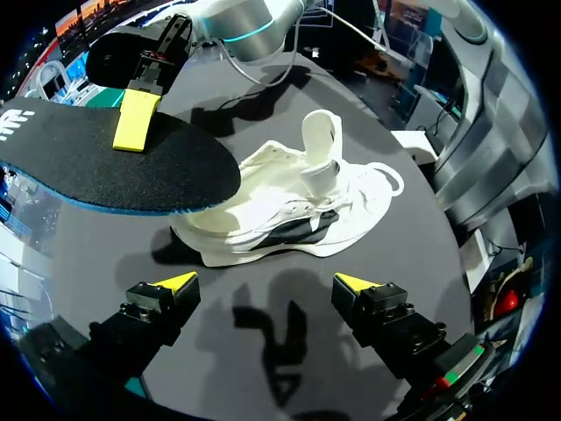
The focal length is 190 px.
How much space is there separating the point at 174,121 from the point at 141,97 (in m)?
0.042

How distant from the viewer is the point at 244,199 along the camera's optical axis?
0.181 m

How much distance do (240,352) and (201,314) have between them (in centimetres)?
7.1

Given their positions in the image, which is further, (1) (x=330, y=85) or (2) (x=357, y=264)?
(1) (x=330, y=85)

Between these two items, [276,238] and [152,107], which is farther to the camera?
[276,238]

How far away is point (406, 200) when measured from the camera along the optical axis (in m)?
0.278

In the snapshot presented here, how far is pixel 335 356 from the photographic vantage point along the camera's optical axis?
17.2 centimetres

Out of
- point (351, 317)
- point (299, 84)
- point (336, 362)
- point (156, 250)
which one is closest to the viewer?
point (351, 317)

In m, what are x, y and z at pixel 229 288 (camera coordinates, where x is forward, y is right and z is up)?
(0.220, -0.057, -0.102)

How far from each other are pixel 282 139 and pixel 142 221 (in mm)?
301

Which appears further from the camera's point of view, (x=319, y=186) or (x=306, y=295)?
(x=306, y=295)

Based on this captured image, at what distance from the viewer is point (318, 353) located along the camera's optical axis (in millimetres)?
176

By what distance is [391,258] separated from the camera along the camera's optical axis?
23.2 cm

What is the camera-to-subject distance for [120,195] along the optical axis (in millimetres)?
70

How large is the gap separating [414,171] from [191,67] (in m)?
0.946

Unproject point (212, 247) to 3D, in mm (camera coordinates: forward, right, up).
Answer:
(175, -60, -39)

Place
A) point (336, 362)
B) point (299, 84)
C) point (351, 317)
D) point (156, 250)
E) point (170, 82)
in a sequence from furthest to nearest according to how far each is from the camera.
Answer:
point (299, 84) > point (156, 250) > point (336, 362) > point (170, 82) > point (351, 317)

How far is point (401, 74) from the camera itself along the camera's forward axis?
7.676 ft

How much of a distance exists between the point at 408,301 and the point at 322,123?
0.896 feet

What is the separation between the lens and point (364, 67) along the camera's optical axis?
245.1 cm

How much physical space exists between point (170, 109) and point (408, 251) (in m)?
0.662

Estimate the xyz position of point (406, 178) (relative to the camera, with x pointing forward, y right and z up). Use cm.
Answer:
(30.2, 26.9, 6.2)

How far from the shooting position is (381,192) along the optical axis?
0.216 m
